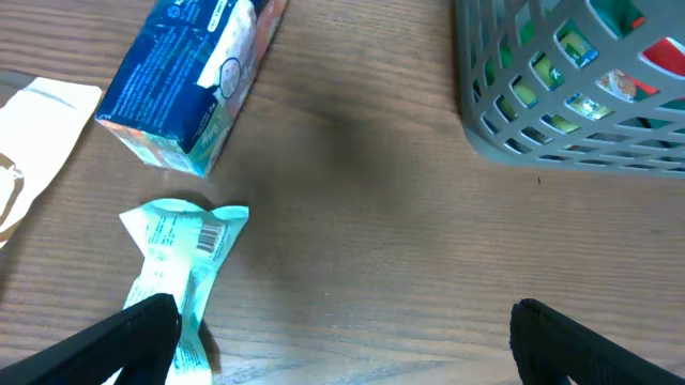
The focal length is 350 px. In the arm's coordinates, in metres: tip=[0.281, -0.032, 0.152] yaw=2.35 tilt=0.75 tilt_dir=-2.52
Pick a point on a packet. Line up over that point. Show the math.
Packet: pixel (46, 105)
Spot straight below the gripper: (310, 303)
Error right in the image ≈ -0.197 m
Error up in the image ≈ 0.135 m
Image right, in the arm's axes = (cos(yaw), sin(yaw)) = (cos(2.35), sin(2.35)) = (-0.703, 0.711)
Image up, in the arm's axes = (-sin(yaw), cos(yaw)) = (-0.711, -0.703)
Move = error right · image right + error up · image up = -0.197 · (-0.703, 0.711) + 0.135 · (-0.711, -0.703) = (0.043, -0.235) m
Goal = tip + move = (0.281, -0.032) + (0.043, -0.235) = (0.324, -0.267) m
Length of the move = √(0.043² + (-0.235)²) = 0.239 m
Lined up to begin with (within 0.02 m)? 0.239 ≥ 0.02, so no
